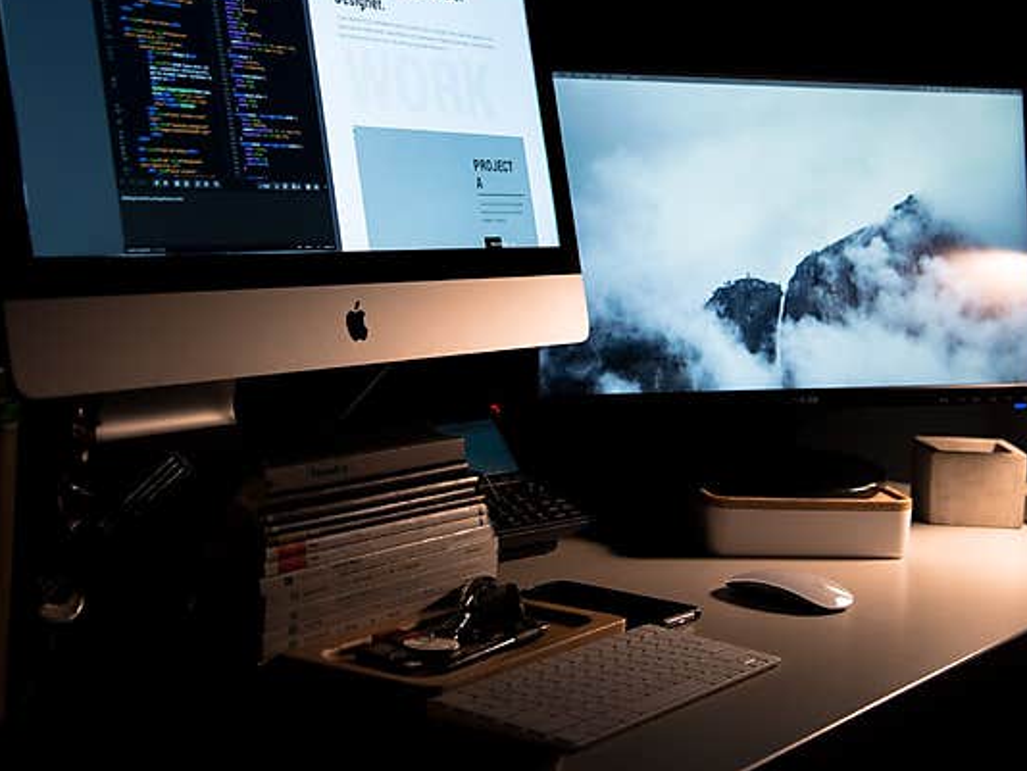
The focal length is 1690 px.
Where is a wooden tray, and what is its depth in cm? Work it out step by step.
Position in the image: (477, 670)
Edges: (281, 654), (624, 627)
Apparent span = √((624 − 281)² + (654 − 627)²) = 344 px
Actual span ≈ 27.1 cm
Distance = focal length × actual span / apparent span = 1690 × 27.1 / 344 = 133.1 cm
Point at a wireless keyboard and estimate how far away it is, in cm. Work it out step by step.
Position in the image: (602, 685)
Edges: (437, 716), (776, 658)
Apparent span = √((776 − 437)² + (716 − 658)²) = 344 px
Actual span ≈ 25.2 cm
Distance = focal length × actual span / apparent span = 1690 × 25.2 / 344 = 123.8 cm
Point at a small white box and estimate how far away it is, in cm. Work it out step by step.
Position in the image: (808, 525)
Edges: (704, 525), (908, 525)
Apparent span = 908 − 704 = 204 px
Actual span ≈ 20.2 cm
Distance = focal length × actual span / apparent span = 1690 × 20.2 / 204 = 167.3 cm
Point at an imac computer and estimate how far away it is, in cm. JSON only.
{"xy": [256, 85], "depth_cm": 137.8}
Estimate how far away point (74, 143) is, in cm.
126.1
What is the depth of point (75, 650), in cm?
123.0
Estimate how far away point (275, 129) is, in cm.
138.7
